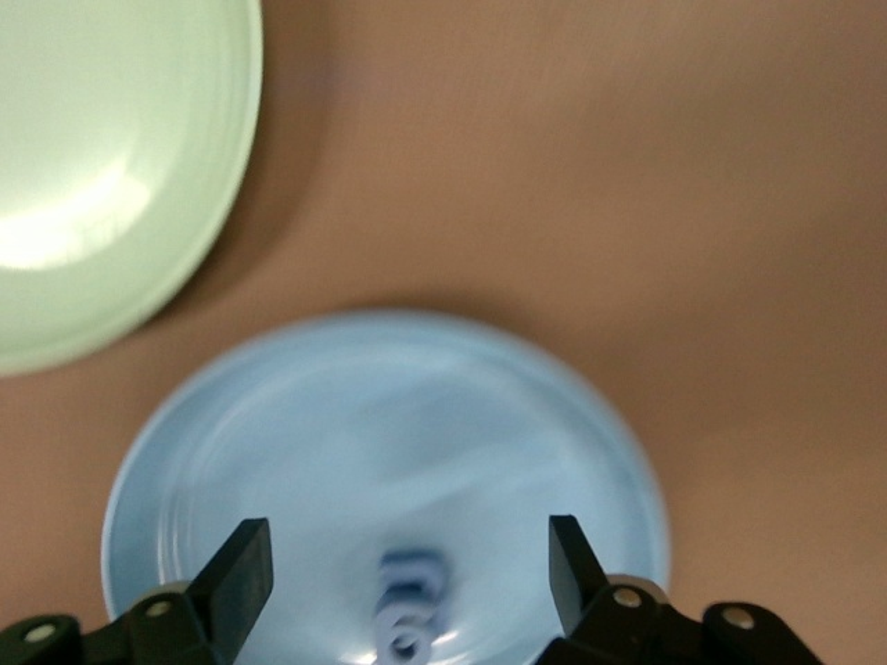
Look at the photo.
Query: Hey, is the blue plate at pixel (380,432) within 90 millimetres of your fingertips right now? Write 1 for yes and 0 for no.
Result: 1
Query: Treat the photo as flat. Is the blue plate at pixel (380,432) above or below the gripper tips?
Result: above
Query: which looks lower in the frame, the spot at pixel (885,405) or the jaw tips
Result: the jaw tips
